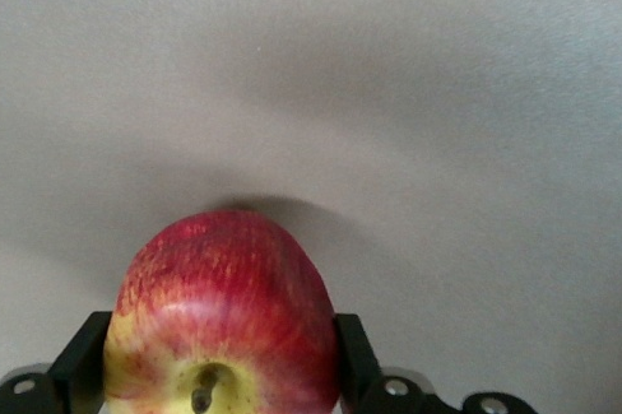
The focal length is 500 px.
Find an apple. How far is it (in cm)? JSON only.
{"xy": [221, 352], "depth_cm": 12.6}
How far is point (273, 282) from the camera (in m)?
0.133
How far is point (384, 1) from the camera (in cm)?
16.0
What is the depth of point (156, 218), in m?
0.195
